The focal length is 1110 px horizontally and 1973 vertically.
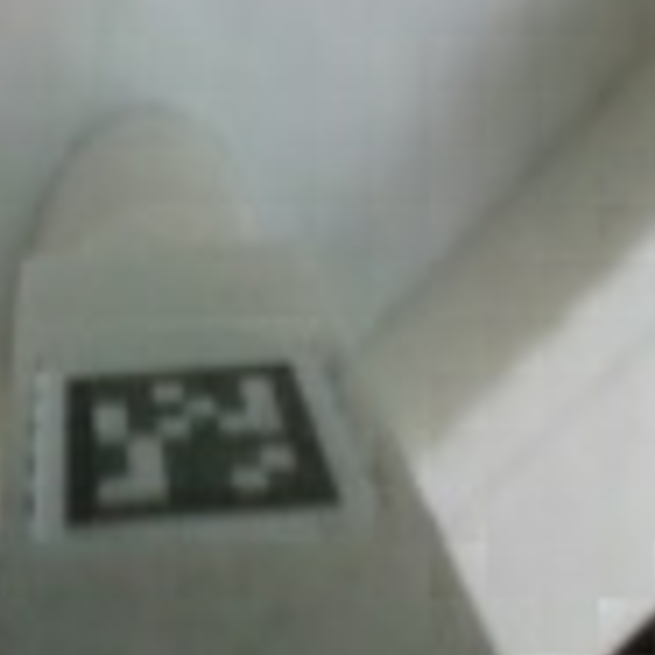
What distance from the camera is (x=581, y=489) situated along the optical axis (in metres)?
0.14

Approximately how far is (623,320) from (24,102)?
0.250ft

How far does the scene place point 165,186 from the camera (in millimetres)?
134

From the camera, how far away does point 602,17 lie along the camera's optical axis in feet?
0.52

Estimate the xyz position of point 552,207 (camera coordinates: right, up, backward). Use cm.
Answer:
(2.9, 0.9, -15.3)

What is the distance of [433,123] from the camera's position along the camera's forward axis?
15.6 centimetres

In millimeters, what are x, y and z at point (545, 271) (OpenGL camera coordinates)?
(27, 4, -145)

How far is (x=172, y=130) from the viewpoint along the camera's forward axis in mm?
144

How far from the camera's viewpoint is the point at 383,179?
0.513 feet

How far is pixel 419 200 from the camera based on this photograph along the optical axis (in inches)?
6.22

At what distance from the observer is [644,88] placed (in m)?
0.16

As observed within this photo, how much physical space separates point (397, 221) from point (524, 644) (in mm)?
36

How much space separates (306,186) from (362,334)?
1.5 centimetres

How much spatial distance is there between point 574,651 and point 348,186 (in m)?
0.04
